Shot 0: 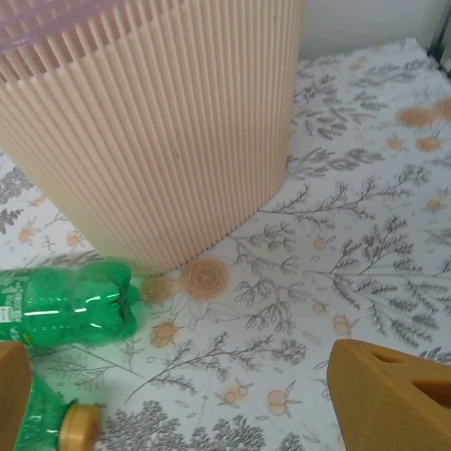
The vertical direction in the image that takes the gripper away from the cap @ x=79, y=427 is up.
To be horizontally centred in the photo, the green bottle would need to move right.
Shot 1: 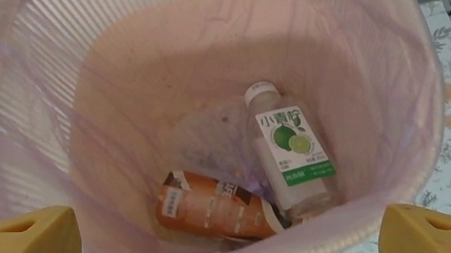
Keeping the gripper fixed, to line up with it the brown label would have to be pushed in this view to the right.
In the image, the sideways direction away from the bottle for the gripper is left.
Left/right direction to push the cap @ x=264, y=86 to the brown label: left.
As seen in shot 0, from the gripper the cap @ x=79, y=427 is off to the left.
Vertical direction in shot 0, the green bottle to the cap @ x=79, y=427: down.
